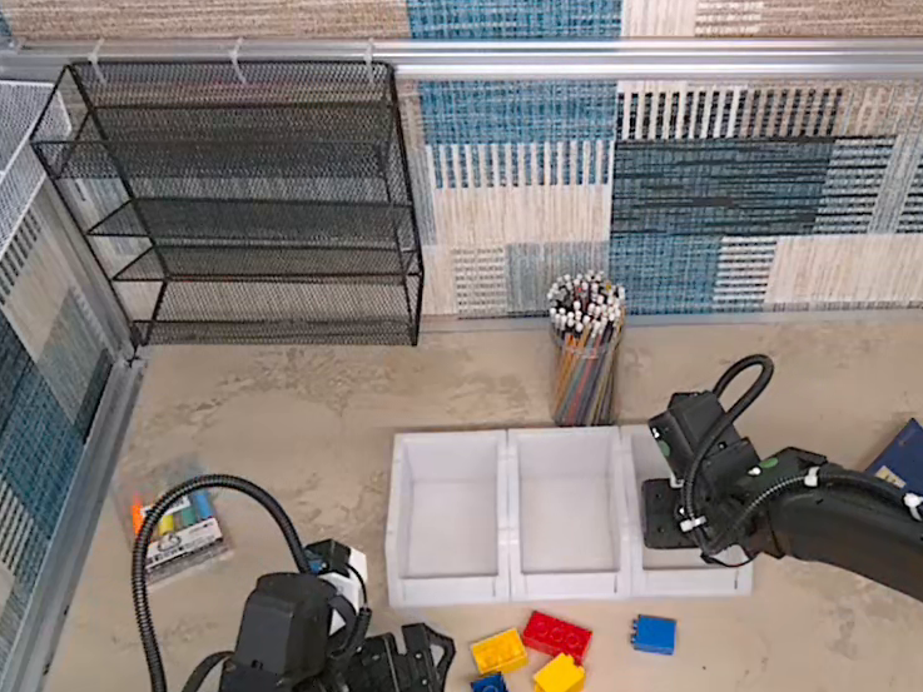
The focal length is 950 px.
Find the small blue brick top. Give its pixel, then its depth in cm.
(649, 635), 94.5 cm
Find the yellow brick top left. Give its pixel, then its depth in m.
(504, 655), 0.932 m
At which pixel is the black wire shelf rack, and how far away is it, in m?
(226, 203), 1.122 m
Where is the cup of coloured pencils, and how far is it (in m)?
(587, 310), 0.981 m
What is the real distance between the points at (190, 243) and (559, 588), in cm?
63.0
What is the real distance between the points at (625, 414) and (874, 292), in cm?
39.4
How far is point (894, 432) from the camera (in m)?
1.10
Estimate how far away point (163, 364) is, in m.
1.20
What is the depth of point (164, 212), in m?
1.13
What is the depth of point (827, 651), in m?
0.94
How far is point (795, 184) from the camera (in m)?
1.13
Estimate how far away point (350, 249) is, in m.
1.18
